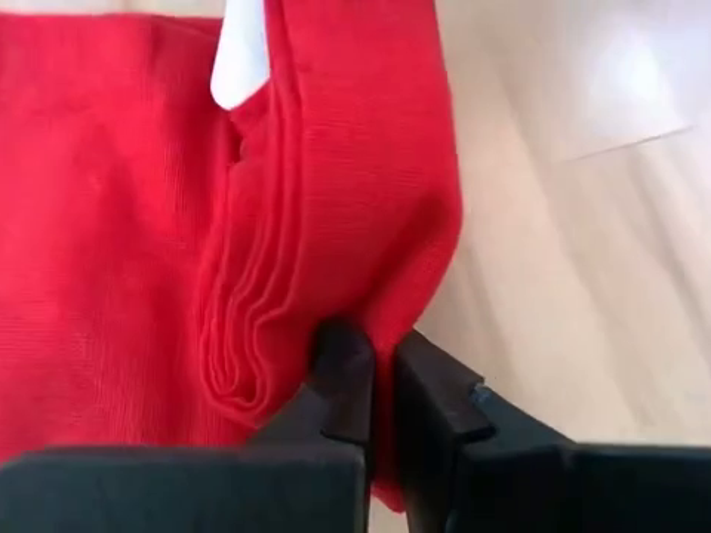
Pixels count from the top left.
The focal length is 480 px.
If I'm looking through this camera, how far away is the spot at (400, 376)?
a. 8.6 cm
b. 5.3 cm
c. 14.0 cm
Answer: a
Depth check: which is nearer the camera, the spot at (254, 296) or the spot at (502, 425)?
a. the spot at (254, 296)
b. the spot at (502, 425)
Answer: b
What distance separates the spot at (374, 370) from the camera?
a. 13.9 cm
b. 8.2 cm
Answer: b
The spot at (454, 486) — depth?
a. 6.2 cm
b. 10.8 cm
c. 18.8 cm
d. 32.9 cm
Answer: a
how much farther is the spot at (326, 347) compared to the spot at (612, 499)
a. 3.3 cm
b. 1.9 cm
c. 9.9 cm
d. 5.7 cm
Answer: d
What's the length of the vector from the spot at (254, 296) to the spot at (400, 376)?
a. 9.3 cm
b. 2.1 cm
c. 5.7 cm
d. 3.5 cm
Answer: d
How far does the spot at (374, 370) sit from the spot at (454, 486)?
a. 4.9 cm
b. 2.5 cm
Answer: b
